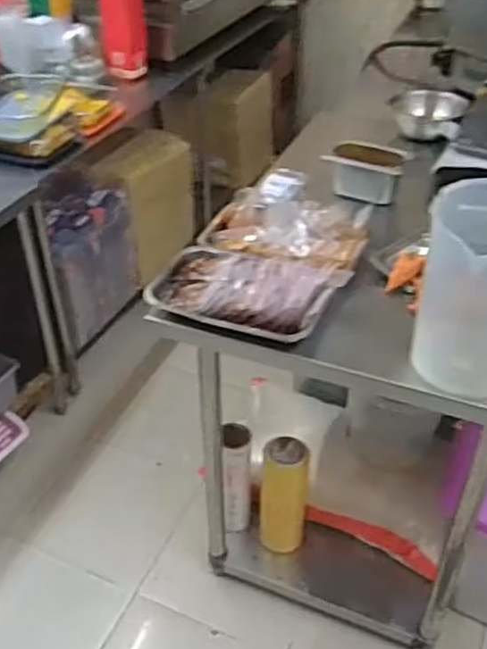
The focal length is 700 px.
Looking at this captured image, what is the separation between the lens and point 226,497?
1671 millimetres

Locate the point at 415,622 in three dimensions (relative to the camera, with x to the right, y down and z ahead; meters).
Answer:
(0.384, 0.675, 1.587)

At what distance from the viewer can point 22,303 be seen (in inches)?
77.78

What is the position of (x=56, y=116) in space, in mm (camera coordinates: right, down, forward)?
(-519, -571, 1908)

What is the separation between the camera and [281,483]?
5.247 feet

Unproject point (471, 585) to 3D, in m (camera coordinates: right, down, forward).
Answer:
(0.521, 0.605, 1.637)

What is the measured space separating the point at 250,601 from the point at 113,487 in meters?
0.581

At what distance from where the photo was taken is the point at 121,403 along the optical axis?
221.6cm

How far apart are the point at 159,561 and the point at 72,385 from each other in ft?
2.293

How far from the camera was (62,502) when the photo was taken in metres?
1.964

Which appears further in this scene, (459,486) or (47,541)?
(47,541)

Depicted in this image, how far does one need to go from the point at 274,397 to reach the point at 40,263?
2.518 ft

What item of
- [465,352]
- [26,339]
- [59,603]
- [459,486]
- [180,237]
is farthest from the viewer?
[180,237]

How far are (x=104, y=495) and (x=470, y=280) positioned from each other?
135.7 centimetres

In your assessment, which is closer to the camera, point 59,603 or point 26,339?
point 59,603

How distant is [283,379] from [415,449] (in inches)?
18.67

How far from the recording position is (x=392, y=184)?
149.6 centimetres

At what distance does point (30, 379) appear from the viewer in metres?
2.047

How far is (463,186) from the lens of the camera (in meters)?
1.067

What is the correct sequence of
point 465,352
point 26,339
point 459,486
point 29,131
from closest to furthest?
point 465,352, point 459,486, point 29,131, point 26,339

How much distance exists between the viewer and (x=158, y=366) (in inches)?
89.88

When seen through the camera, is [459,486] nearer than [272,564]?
Yes

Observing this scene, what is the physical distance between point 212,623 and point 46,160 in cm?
125.2
